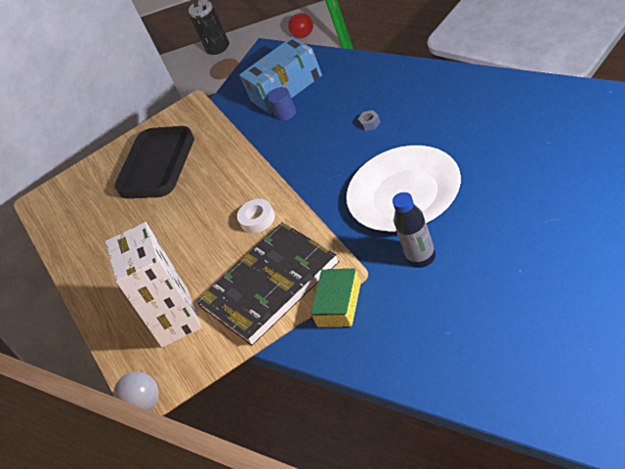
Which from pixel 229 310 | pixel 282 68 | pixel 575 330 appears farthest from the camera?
pixel 282 68

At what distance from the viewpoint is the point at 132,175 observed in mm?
1902

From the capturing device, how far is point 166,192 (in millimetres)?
1836

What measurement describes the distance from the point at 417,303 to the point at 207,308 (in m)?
0.336

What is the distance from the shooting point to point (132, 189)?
187.5cm

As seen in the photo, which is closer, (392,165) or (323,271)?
(323,271)

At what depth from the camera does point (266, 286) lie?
1592 mm

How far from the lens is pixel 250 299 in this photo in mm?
1584

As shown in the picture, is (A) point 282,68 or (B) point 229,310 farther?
(A) point 282,68

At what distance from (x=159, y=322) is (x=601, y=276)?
0.664 m

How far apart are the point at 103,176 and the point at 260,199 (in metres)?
0.375

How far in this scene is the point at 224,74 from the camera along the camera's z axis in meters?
2.921

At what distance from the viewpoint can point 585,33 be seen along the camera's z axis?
2.360 metres

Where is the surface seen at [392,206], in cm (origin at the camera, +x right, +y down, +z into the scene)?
(13.0, -4.6, 165.0)

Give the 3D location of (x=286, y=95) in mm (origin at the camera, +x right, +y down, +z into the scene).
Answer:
(-48, -256, 1854)

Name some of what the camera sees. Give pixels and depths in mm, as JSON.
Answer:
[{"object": "nut", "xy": [369, 120], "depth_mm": 1787}, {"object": "plate", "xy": [398, 175], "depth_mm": 1693}]

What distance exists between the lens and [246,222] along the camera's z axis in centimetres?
170.2

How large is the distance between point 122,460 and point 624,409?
65.2cm
